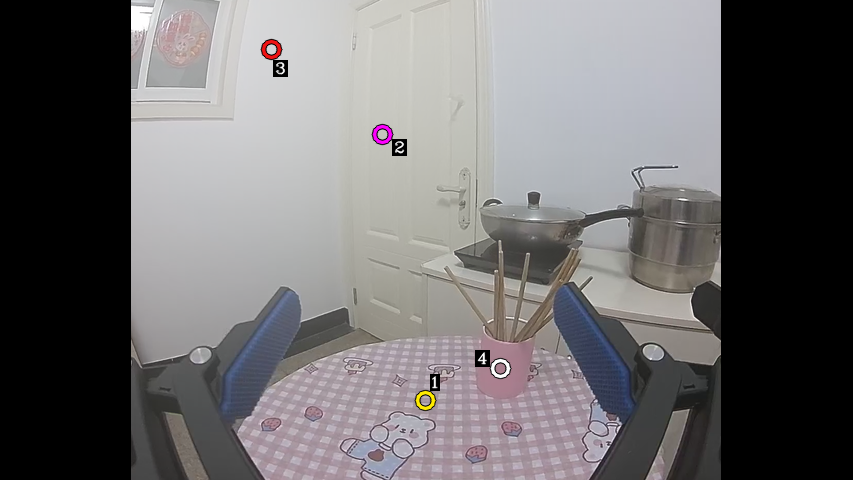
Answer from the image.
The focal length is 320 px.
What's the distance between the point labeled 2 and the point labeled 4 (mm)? 1397 millimeters.
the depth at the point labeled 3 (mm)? 1336 millimeters.
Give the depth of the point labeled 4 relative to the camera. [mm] 429 millimeters.
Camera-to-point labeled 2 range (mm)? 1574 millimeters.
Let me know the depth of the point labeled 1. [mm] 445 millimeters.
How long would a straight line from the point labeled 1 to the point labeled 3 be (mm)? 1732 millimeters.
